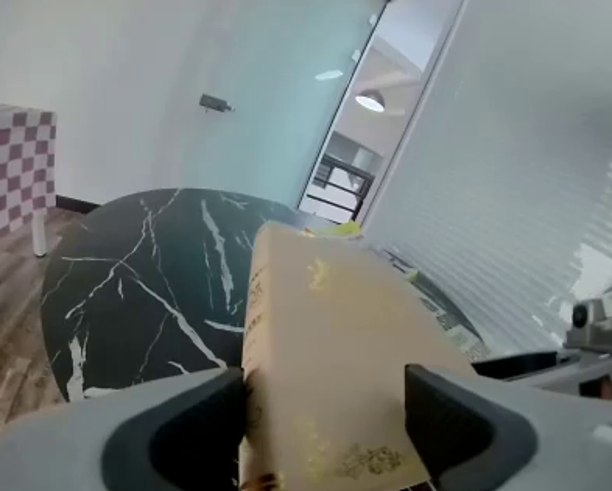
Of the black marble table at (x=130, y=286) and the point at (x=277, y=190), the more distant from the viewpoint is the point at (x=277, y=190).
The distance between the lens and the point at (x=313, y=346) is 101 mm.
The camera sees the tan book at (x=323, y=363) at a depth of 95 mm.
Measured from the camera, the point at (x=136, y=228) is 329 mm away.
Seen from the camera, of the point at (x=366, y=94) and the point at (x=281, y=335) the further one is the point at (x=366, y=94).
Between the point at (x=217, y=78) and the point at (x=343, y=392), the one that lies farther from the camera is the point at (x=217, y=78).
